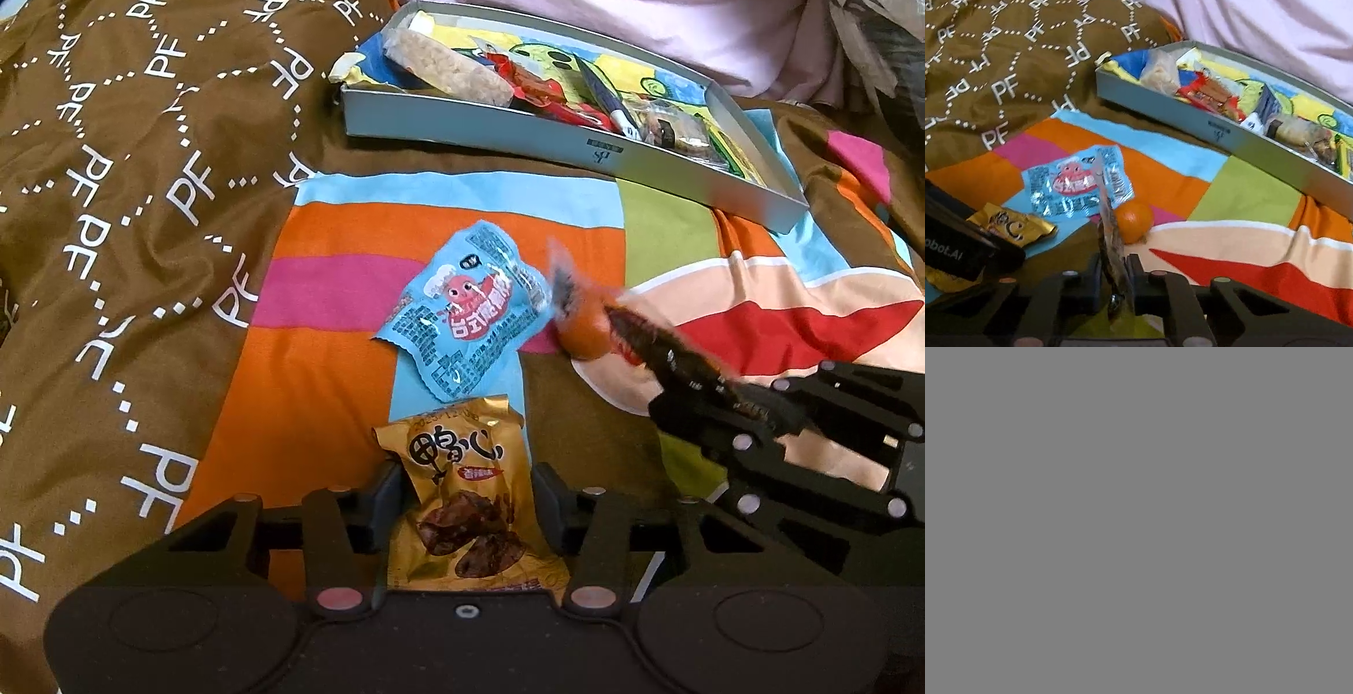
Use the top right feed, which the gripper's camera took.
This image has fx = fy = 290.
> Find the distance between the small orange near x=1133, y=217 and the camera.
20.4 cm
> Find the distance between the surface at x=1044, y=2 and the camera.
38.9 cm
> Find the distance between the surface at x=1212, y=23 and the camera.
47.2 cm
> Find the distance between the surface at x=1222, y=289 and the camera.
8.3 cm
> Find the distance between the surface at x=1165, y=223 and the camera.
23.2 cm
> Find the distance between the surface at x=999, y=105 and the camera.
29.4 cm
